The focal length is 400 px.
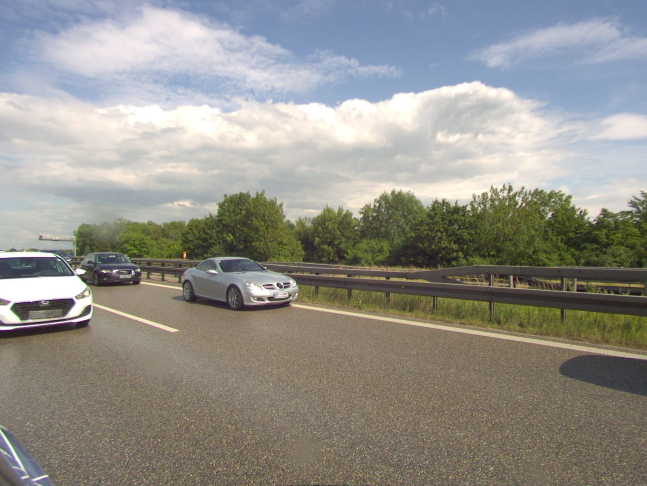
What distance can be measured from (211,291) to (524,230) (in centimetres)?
3090

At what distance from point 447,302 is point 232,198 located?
203ft

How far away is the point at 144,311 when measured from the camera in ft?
32.8

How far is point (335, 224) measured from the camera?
1881 inches

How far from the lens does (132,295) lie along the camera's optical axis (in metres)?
13.7

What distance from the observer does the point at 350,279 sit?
10.7m

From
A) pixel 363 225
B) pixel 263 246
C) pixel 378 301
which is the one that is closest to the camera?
pixel 378 301

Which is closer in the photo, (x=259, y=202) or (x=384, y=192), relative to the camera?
(x=384, y=192)

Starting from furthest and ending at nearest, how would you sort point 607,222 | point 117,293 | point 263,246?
1. point 263,246
2. point 607,222
3. point 117,293

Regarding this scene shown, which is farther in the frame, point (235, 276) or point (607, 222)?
point (607, 222)

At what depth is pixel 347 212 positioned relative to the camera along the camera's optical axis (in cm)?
4716

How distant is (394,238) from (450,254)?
793cm

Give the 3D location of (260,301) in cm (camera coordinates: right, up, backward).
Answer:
(-157, -142, -1014)

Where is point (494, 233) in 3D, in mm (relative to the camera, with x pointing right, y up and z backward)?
(14454, 793, -33910)

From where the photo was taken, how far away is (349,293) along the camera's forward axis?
11.1 m

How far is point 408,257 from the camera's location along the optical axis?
39300 millimetres

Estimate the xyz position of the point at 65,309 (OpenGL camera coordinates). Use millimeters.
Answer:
(-4811, -1202, -7570)

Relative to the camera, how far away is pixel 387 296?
414 inches

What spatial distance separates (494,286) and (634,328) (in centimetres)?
274

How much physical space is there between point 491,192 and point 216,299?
3094 centimetres

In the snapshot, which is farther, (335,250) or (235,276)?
(335,250)

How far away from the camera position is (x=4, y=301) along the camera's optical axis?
7.00 meters

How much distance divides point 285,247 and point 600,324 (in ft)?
191
